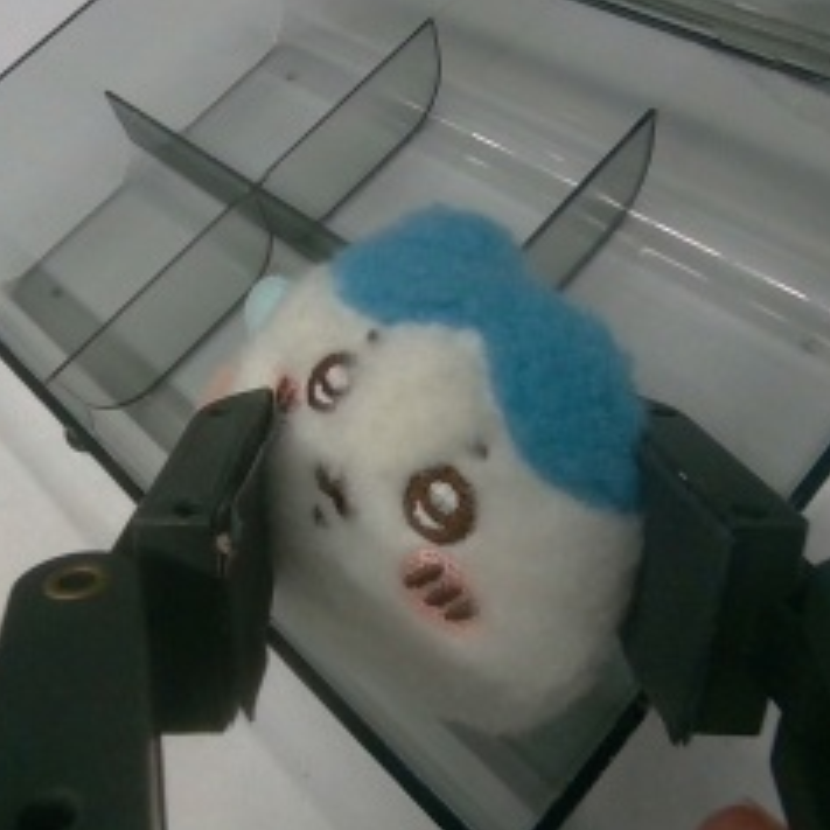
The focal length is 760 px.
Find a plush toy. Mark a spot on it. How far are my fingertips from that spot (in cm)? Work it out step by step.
Where the fingertips would meet: at (416, 457), depth: about 11.2 cm
Plush toy: at (457, 474), depth: about 8.4 cm
Forward = object depth - fingertip depth = 8.4 - 11.2 = -2.8 cm
Right of the fingertips: about 0.2 cm
Down from the fingertips: about 0.0 cm
Total distance = sqrt(forward^2 + right^2 + down^2) = sqrt((-2.8)^2 + 0.2^2 + 0.0^2) = 2.8 cm
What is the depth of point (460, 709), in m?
0.088
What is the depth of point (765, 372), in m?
0.146
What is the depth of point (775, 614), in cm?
7.1
